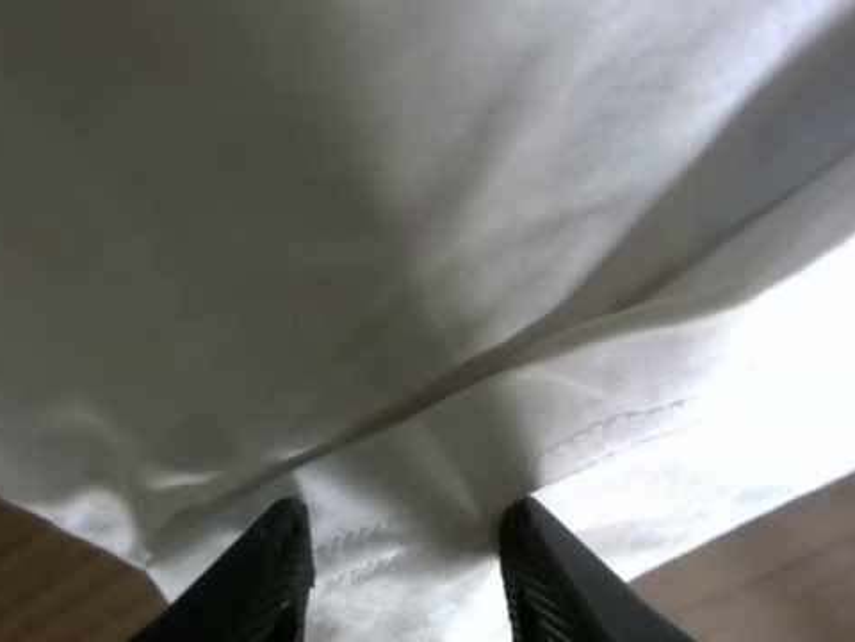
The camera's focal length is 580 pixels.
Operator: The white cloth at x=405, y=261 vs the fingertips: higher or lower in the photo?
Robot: higher
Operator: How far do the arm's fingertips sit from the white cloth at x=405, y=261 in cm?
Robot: 4 cm
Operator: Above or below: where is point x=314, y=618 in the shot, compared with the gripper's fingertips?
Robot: below
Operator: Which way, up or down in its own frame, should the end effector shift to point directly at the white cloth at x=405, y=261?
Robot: up
